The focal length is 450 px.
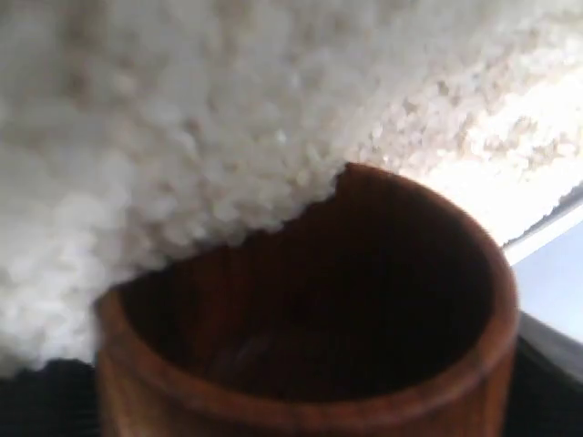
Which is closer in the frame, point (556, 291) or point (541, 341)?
point (541, 341)

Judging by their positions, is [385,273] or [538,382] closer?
[538,382]

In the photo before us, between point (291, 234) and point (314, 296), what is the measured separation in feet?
0.070

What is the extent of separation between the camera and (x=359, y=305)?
12.1cm

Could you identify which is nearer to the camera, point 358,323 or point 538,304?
point 358,323

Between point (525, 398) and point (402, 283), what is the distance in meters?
0.038

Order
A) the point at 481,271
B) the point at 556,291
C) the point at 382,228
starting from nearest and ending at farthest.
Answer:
the point at 481,271 < the point at 382,228 < the point at 556,291

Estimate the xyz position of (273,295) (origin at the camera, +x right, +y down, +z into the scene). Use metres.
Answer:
(-0.005, 0.026, 0.121)

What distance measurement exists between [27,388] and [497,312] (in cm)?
7.5

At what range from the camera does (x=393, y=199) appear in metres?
0.106

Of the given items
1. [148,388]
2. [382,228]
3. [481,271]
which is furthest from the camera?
[382,228]

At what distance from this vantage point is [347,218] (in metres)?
0.113

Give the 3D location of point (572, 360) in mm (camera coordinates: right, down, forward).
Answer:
(45, 26, 73)

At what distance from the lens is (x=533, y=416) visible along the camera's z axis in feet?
0.254

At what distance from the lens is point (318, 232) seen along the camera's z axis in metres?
0.116

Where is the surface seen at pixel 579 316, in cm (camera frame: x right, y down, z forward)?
(32.1, 12.9, 50.4)

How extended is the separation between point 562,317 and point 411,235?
1.679 feet

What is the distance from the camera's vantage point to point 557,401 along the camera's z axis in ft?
0.235

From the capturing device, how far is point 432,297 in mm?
105

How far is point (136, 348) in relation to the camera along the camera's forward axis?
67mm

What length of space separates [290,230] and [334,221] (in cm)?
1.2

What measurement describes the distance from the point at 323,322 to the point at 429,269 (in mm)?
37

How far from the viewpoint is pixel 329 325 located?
0.126m
